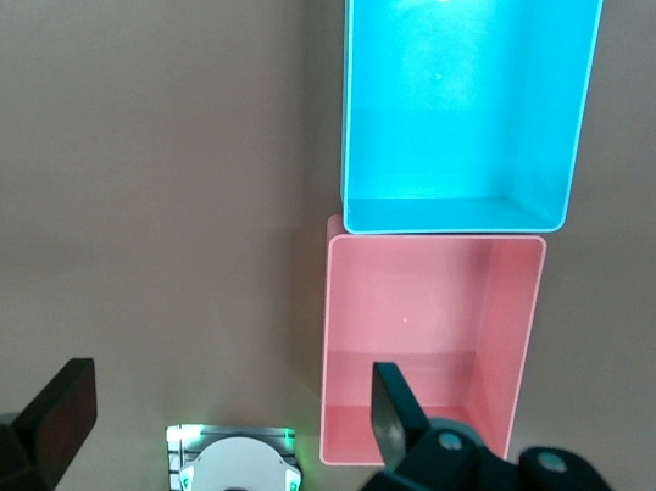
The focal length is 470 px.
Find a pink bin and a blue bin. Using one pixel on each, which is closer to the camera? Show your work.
Pink bin: at (440, 305), depth ≈ 65.0 cm
Blue bin: at (476, 0), depth ≈ 54.0 cm
Depths: 54.0 < 65.0
Answer: blue bin
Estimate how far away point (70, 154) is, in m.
0.599
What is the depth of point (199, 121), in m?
0.584
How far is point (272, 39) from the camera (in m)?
0.556
